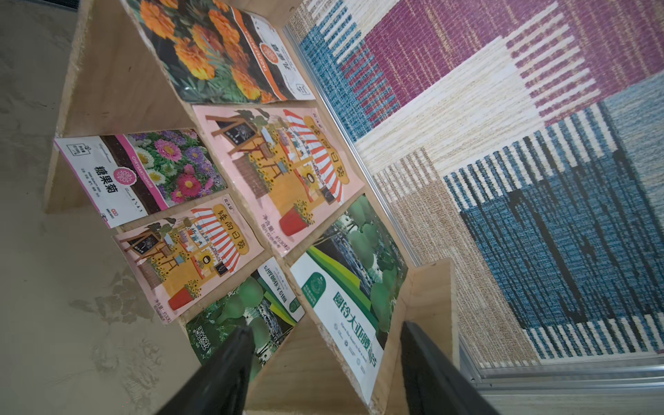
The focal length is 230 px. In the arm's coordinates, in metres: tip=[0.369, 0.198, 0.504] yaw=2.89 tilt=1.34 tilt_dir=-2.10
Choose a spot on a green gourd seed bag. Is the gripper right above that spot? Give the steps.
Green gourd seed bag: at (344, 295)
Spot straight below the gripper: (71, 405)
Gap right in the picture ≈ 0.077 m
Gap up in the picture ≈ 0.056 m
Picture right, in the arm's axes = (cos(yaw), sin(yaw)) = (cos(2.89), sin(2.89)) = (-0.969, 0.249)
Picture up, in the arm's axes = (-sin(yaw), cos(yaw)) = (-0.249, -0.969)
Move = gap right · picture right + gap up · picture up = 0.077 · (-0.969, 0.249) + 0.056 · (-0.249, -0.969) = (-0.089, -0.035) m
Goal = tip + move = (0.369, 0.198) + (-0.089, -0.035) = (0.280, 0.163) m
Distance to move = √((-0.089)² + (-0.035)²) = 0.096 m
Lined up (within 0.02 m)? 0.096 ≥ 0.02, so no
